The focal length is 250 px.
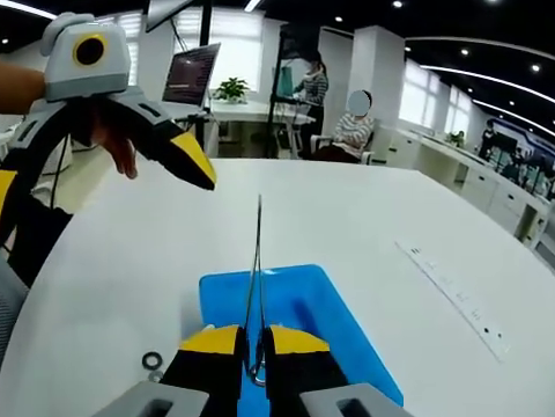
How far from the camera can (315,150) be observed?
90.70 inches

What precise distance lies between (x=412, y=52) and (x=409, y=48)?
0.783 ft

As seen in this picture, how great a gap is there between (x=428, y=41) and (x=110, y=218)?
4.955 m

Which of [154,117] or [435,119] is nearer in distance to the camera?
[154,117]

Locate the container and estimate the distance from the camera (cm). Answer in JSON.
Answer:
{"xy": [313, 305], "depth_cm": 23.9}

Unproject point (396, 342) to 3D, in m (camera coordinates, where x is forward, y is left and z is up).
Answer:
(0.220, -0.136, -0.146)

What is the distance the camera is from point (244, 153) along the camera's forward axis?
304.6cm

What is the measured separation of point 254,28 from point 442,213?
4300mm

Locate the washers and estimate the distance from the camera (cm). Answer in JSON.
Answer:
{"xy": [153, 365], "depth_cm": 16.2}

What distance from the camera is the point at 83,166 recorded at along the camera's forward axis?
2448 millimetres

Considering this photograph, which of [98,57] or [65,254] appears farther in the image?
[65,254]

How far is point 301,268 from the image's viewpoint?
241 mm

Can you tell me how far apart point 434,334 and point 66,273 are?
0.474 metres

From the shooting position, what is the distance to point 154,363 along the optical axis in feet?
0.540

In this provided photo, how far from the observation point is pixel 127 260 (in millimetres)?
274

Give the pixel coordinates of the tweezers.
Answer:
(256, 248)

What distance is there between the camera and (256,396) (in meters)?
0.156

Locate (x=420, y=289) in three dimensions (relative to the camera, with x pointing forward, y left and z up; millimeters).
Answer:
(303, -214, -115)

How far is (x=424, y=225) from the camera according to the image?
1.629 feet
